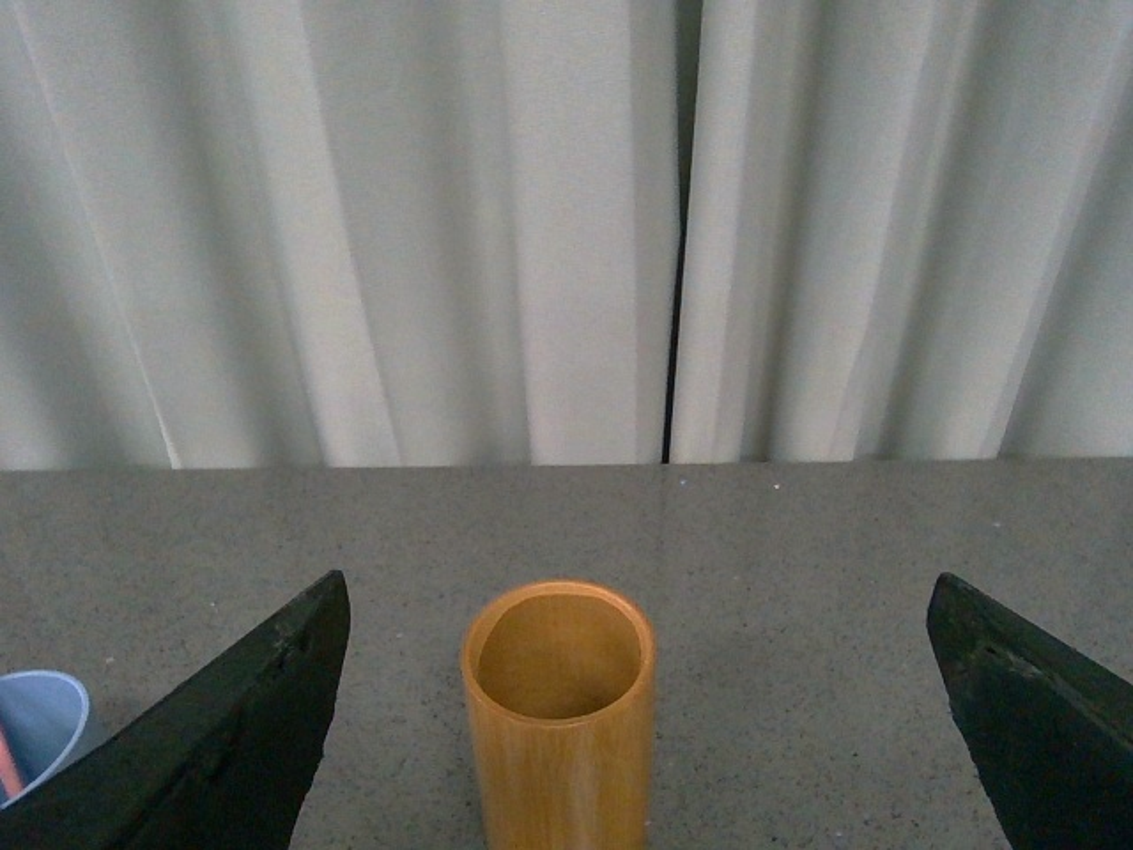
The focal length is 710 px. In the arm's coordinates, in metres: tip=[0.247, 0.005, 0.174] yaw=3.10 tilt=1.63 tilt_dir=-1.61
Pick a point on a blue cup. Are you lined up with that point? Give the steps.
Blue cup: at (53, 730)
Going straight down, the gripper lands: below the image
Offset right in the image ≈ -0.261 m
Offset up in the image ≈ 0.152 m
Image right, in the arm's axes = (cos(yaw), sin(yaw)) = (cos(3.10), sin(3.10)) = (-0.999, 0.042)
Image up, in the arm's axes = (-sin(yaw), cos(yaw)) = (-0.042, -0.999)
Move = offset right × image right + offset up × image up = -0.261 × (-0.999, 0.042) + 0.152 × (-0.042, -0.999) = (0.254, -0.163) m
New position = tip + move = (0.247, 0.005) + (0.254, -0.163) = (0.501, -0.158) m
Distance to move = √(0.254² + (-0.163)²) = 0.302 m
Lined up (within 0.02 m)? 0.302 ≥ 0.02, so no
